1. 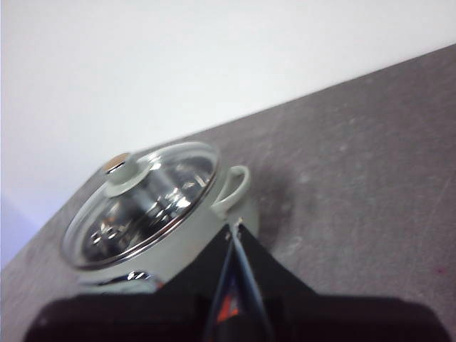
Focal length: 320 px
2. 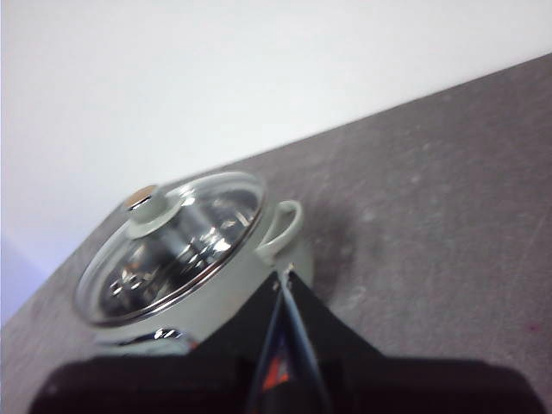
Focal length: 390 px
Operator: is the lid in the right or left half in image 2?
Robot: left
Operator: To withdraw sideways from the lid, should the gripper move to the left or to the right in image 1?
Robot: right
